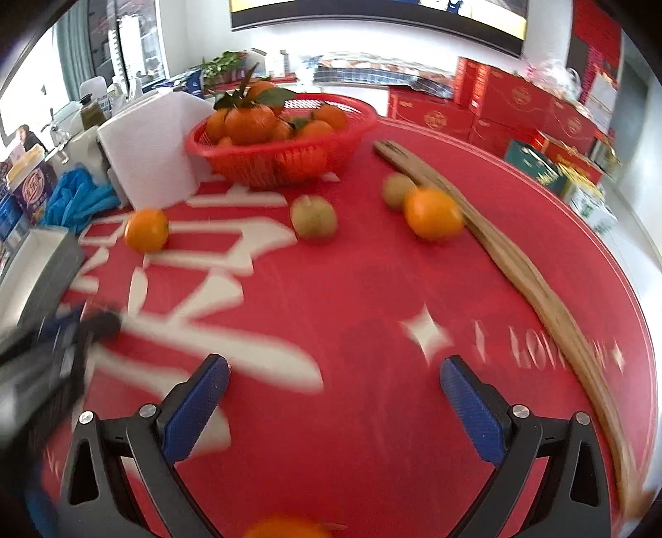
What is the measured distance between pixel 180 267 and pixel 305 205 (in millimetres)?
93

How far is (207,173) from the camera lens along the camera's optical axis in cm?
21.3

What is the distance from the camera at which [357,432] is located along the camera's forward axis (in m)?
0.096

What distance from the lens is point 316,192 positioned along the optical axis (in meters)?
0.192

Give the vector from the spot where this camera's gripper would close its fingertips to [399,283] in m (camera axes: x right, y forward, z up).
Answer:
(0.036, 0.012, 0.036)

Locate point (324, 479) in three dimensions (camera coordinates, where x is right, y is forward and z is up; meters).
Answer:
(-0.004, 0.084, -0.082)

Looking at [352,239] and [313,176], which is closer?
[352,239]

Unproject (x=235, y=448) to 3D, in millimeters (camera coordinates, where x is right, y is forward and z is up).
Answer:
(-43, 90, -73)

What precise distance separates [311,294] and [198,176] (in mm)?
167

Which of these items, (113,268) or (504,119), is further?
(504,119)

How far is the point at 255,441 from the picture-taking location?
3.65 inches

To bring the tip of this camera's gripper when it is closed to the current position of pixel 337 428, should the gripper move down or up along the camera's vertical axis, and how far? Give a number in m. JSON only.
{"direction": "down", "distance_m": 0.026}

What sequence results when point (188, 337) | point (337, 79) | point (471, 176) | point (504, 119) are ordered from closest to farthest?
1. point (188, 337)
2. point (471, 176)
3. point (504, 119)
4. point (337, 79)

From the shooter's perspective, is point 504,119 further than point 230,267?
Yes

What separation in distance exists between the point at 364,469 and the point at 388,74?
1.505 meters

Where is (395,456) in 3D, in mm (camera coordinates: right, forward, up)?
(27, 89, -74)

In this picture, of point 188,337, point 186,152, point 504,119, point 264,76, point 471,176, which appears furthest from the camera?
point 264,76

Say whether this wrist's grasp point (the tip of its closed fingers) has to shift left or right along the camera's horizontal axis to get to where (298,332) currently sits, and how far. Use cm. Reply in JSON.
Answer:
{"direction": "left", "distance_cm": 1.8}

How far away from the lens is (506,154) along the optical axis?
89.2 cm

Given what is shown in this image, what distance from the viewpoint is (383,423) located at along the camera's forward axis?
98mm

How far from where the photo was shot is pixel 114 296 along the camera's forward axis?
0.135m

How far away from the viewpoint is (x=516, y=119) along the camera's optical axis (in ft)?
2.653

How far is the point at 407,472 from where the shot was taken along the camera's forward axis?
84mm

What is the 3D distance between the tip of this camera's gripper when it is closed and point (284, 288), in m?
0.045

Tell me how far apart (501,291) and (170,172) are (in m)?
0.268

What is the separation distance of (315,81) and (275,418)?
1.484m

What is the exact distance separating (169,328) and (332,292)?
9.7 cm
